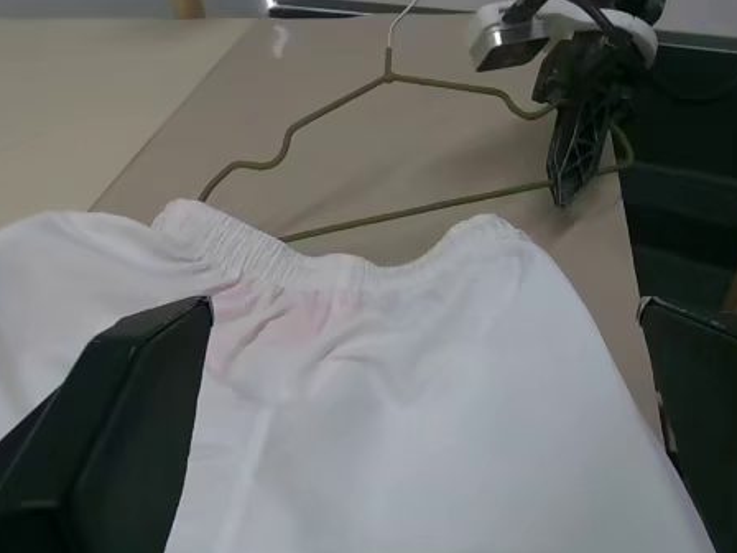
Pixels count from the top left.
Operator: How much farther away does the spot at (528, 199) sit than the spot at (709, 514)?
A: 170 mm
B: 366 mm
Robot: B: 366 mm
Operator: How much farther away does the spot at (303, 443) sit than the spot at (188, 311)?
A: 198 mm
B: 807 mm
C: 400 mm
Robot: A: 198 mm
Operator: How much farther away does the spot at (71, 303) sit than the spot at (193, 346)?
A: 250 mm
B: 1480 mm
C: 818 mm
D: 452 mm
Robot: A: 250 mm
Operator: Not the pixel distance, the real one: how far is the spot at (188, 311) from the spot at (303, 443)?
A: 430 mm
B: 210 mm
Robot: B: 210 mm
Operator: Find out if the spot at (323, 302) is farther than 800 mm from the camera
A: No
B: Yes
Robot: A: No
Operator: how far apart the spot at (709, 514) and the spot at (193, 346)
A: 184 mm
B: 117 mm
C: 74 mm
Robot: C: 74 mm
